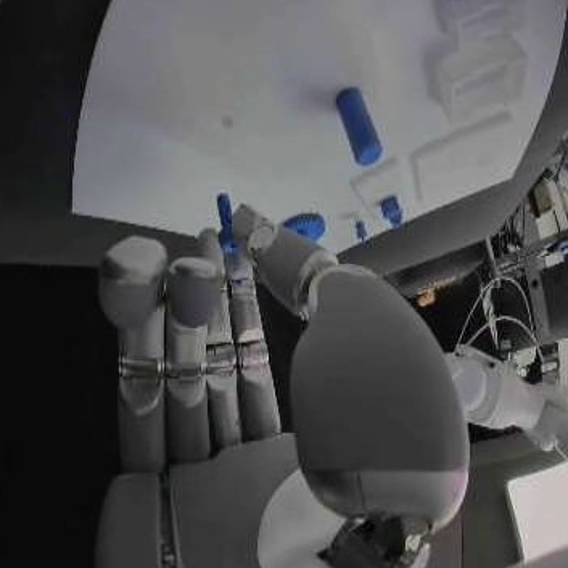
Q: Can you tell how far the point at (x=216, y=163) is from the camera?
A: Roughly 15.2 cm.
Q: Which one is deeper in the image, the point at (x=367, y=211) or the point at (x=430, y=243)?
A: My answer is the point at (x=430, y=243).
Q: Find the distance between the point at (x=436, y=192) and the point at (x=430, y=243).
A: Looks like 27.6 cm.
